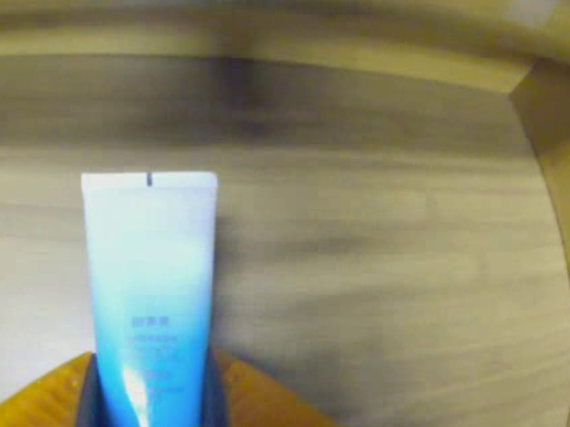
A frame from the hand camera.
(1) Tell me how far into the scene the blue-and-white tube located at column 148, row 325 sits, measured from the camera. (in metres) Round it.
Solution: 0.11 m
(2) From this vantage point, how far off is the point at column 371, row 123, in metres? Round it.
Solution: 0.26 m
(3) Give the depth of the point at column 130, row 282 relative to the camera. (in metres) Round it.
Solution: 0.11 m
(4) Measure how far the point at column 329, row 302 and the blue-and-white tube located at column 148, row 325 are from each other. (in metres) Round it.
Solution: 0.10 m
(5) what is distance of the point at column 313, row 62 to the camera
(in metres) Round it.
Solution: 0.27 m
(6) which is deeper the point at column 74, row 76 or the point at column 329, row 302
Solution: the point at column 74, row 76
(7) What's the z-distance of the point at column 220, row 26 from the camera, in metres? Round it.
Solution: 0.23 m
